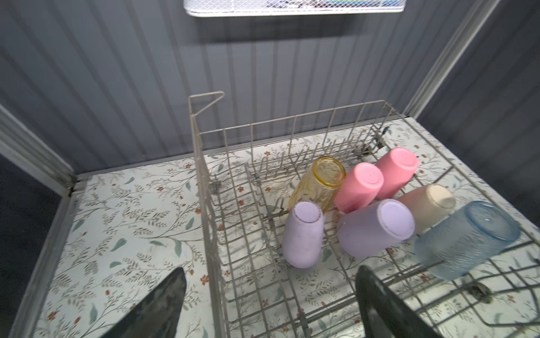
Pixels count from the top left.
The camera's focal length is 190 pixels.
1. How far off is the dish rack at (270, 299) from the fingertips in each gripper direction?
Right 0.4 centimeters; down 29.0 centimeters; forward 16.2 centimeters
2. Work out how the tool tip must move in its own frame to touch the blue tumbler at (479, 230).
Right 31.6 centimeters; down 11.6 centimeters; forward 14.9 centimeters
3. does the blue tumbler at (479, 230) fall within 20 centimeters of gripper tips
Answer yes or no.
No
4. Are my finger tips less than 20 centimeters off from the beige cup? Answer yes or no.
No
